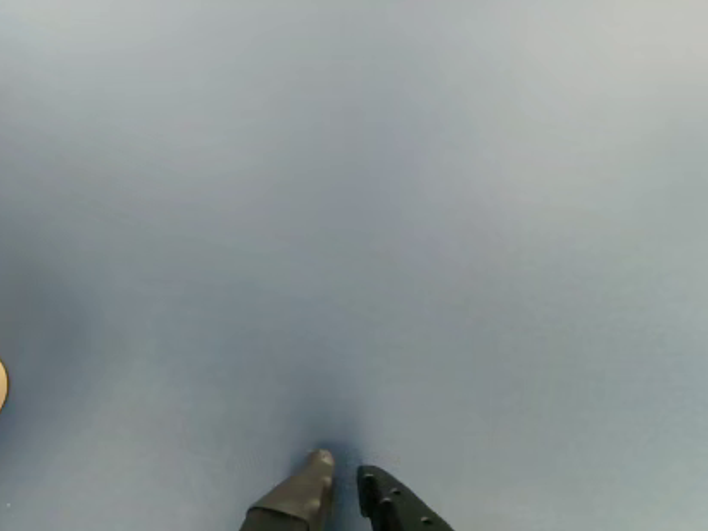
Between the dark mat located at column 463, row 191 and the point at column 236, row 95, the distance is 0.08 meters.
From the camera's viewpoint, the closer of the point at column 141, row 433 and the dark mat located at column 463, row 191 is the point at column 141, row 433.
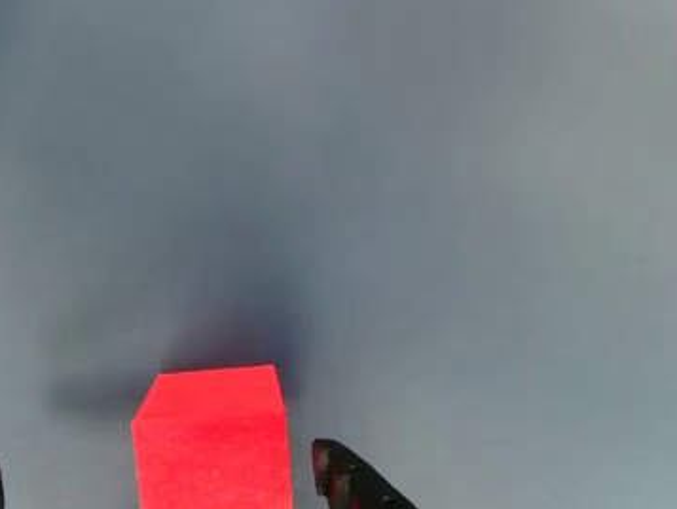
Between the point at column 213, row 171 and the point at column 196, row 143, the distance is 0.01 meters.
